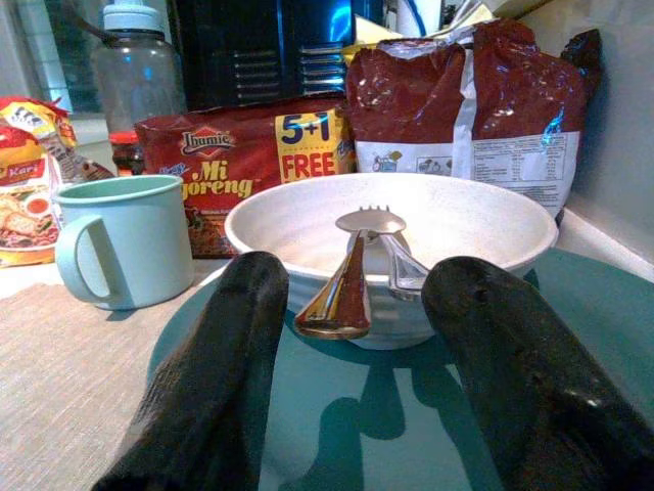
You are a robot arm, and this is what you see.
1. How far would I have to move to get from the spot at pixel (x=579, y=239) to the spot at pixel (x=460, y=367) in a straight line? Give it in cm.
24.4 cm.
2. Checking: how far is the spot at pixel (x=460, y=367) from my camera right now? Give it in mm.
86 mm.
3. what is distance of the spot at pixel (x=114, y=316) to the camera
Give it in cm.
26.8 cm.
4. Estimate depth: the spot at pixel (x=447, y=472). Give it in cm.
13.8 cm.
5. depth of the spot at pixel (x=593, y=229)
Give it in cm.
27.4 cm.
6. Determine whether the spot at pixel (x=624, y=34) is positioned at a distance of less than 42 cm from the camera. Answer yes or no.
Yes.
